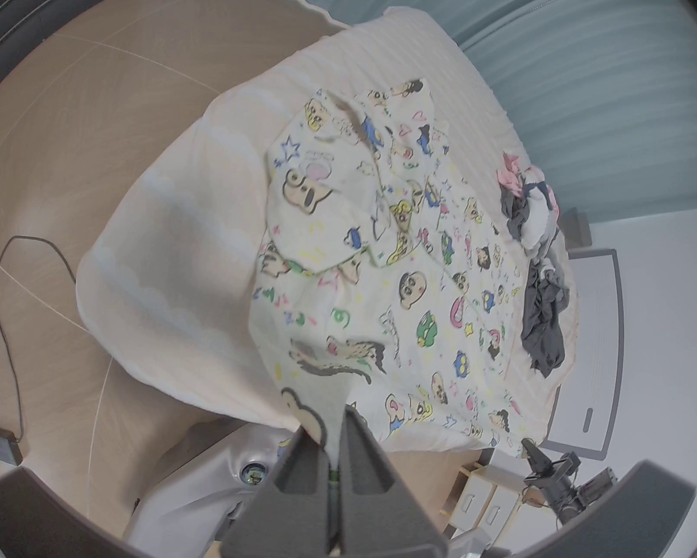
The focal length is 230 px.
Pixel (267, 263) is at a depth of 18.0 centimeters.
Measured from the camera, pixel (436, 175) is 35.5 centimeters away.
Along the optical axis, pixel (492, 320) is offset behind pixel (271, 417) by 23.1 centimeters.
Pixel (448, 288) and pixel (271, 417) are 29.2 centimeters apart.
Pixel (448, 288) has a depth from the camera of 32.7 centimeters.
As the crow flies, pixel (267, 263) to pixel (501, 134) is 102.3 centimeters.
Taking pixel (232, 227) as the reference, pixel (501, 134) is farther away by 53.5 centimeters.
